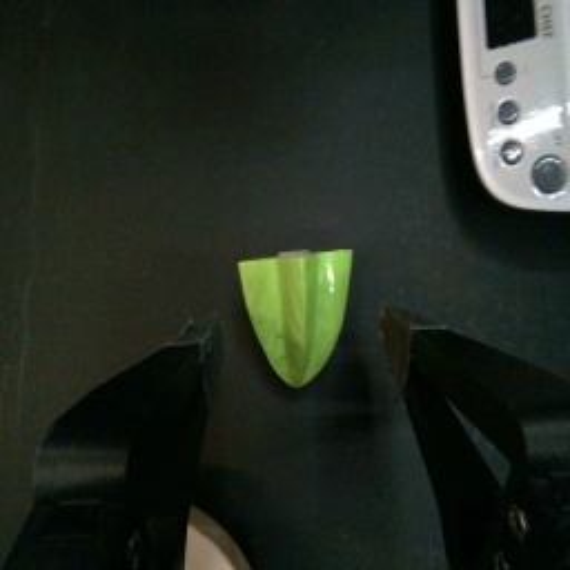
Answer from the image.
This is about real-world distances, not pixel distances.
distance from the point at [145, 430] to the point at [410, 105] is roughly 18.7 cm
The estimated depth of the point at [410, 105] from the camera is 19.8 cm.
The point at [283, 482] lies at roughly 17.0 cm from the camera.
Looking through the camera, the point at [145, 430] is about 7.8 cm away.
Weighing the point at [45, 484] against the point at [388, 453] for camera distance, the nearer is the point at [45, 484].
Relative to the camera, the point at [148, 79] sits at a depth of 20.5 cm.
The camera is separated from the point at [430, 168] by 19.2 cm.
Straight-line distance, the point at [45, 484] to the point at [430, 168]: 19.3 cm.
